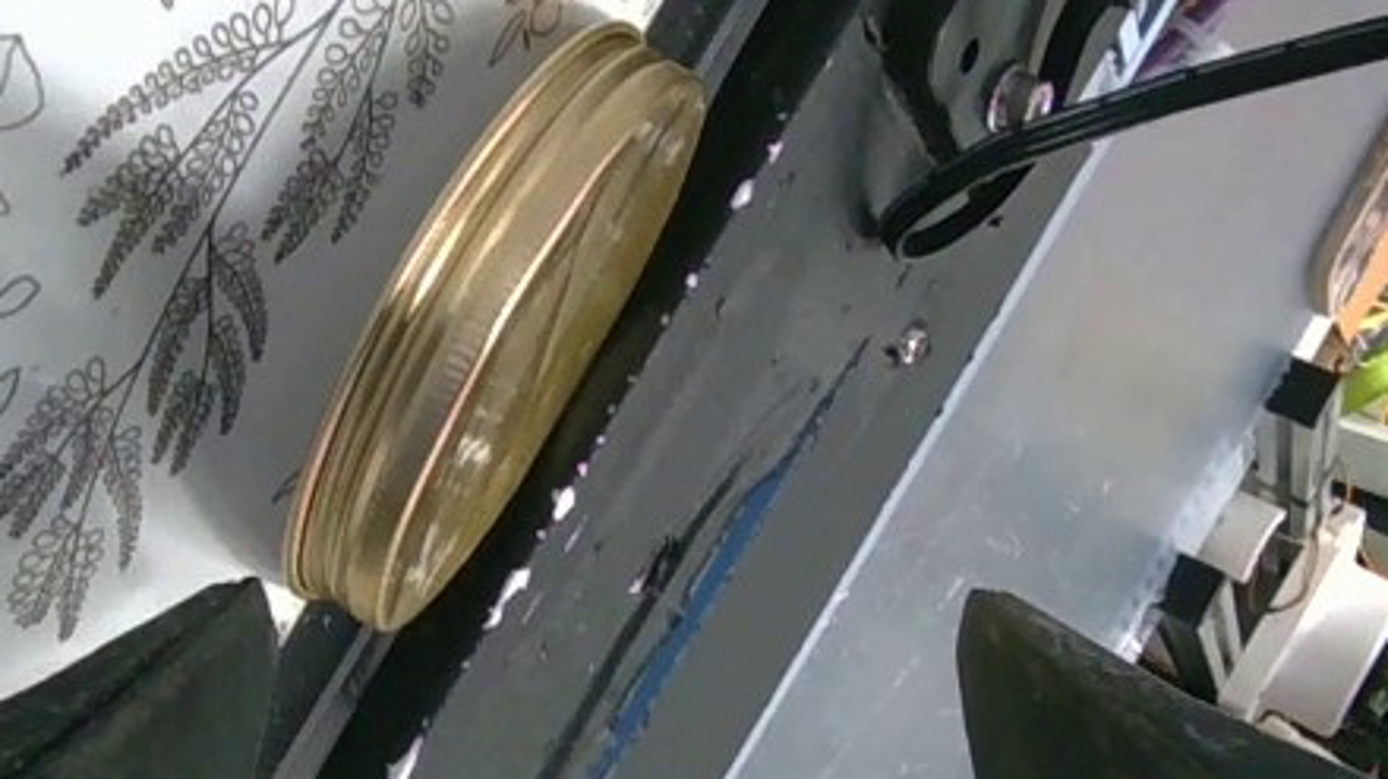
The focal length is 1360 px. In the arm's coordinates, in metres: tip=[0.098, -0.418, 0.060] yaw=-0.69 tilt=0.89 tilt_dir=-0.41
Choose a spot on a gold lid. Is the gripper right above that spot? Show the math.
Gold lid: at (537, 238)
Going straight down, the gripper lands at: (434, 513)
Offset right in the image ≈ 0.010 m
Offset up in the image ≈ 0.037 m
Image right, in the arm's axes = (cos(yaw), sin(yaw)) = (cos(-0.69), sin(-0.69)) = (0.771, -0.637)
Image up, in the arm's axes = (-sin(yaw), cos(yaw)) = (0.637, 0.771)
Move = offset right × image right + offset up × image up = 0.010 × (0.771, -0.637) + 0.037 × (0.637, 0.771) = (0.031, 0.022) m
Goal = tip + move = (0.098, -0.418) + (0.031, 0.022) = (0.129, -0.396) m
Length of the move = √(0.031² + 0.022²) = 0.038 m
Lined up (within 0.02 m)? 0.038 ≥ 0.02, so no
